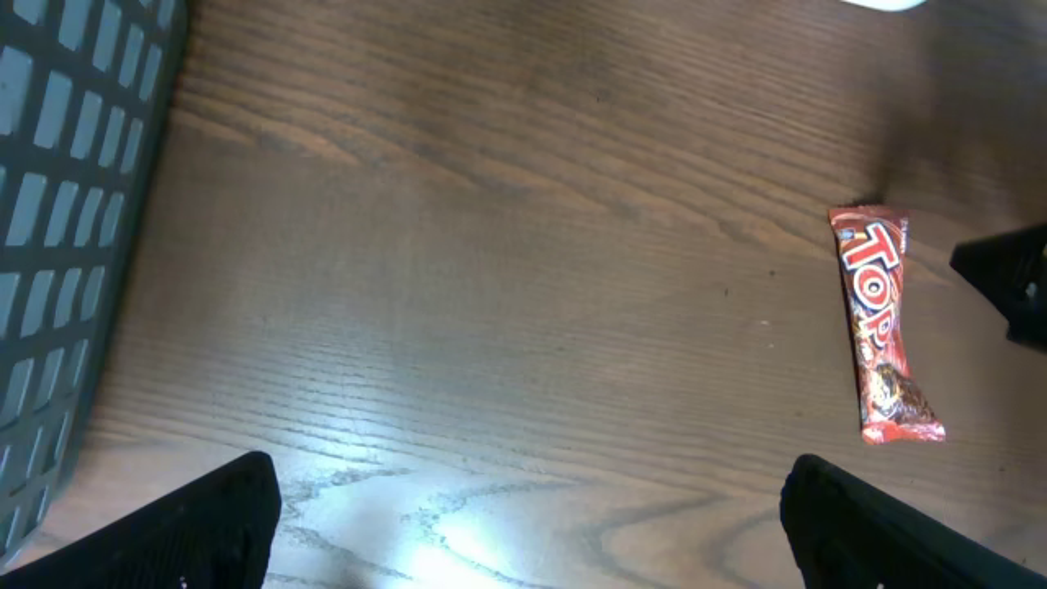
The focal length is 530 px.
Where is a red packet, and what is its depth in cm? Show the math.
Position in the image: (871, 228)
Endpoints: (869, 207), (904, 438)
Span in pixels = sqrt((904 - 869)^2 + (438 - 207)^2) = 234 px
Physical span: about 18.0 cm
Depth = focal length * physical span / span in pixels = 530 * 18.0 / 234 = 40.8 cm
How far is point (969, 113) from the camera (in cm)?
40.7
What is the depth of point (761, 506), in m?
0.389
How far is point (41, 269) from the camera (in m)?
0.216
